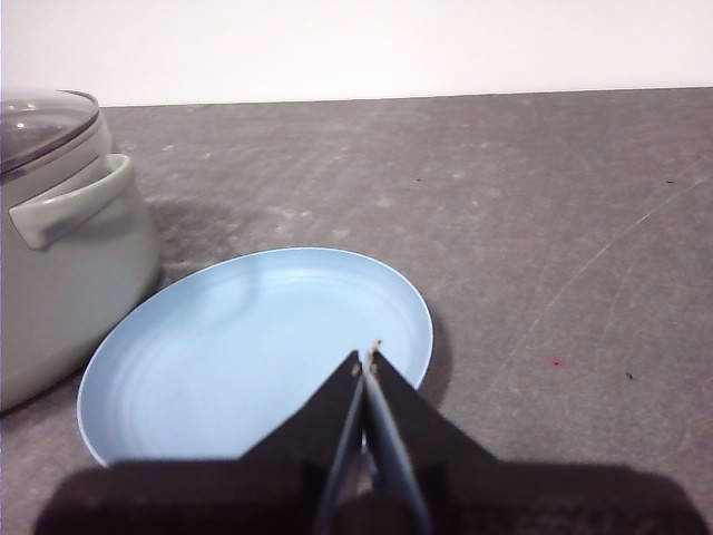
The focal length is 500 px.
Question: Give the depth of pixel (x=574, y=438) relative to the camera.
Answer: Roughly 24.6 cm.

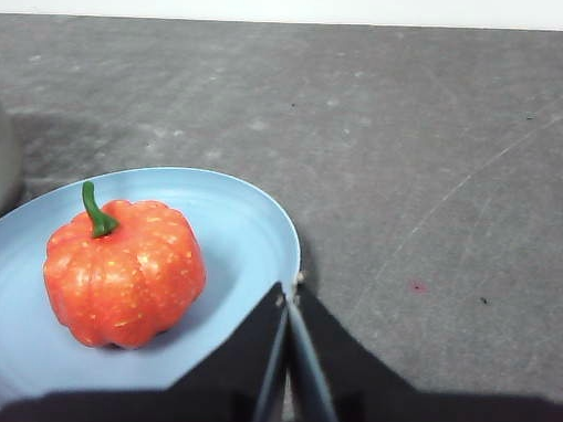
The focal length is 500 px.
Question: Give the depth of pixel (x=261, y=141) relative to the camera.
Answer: Roughly 44.8 cm.

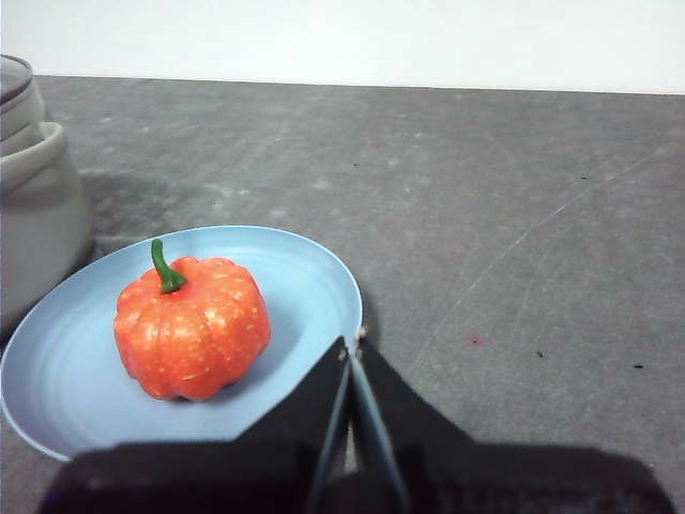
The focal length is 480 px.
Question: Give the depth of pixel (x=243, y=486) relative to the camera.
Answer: Roughly 5.2 cm.

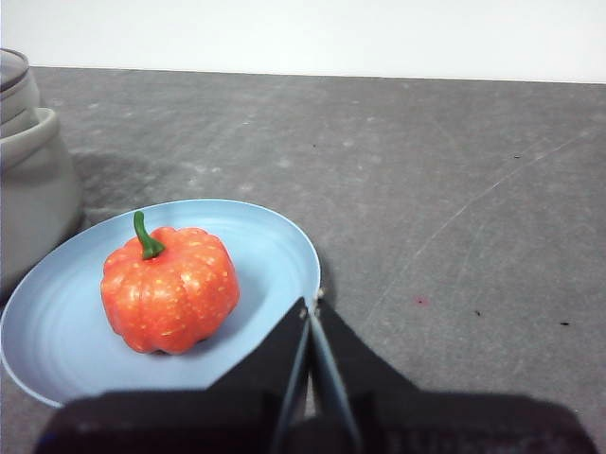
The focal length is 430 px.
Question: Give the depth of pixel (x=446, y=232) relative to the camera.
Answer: Roughly 35.9 cm.

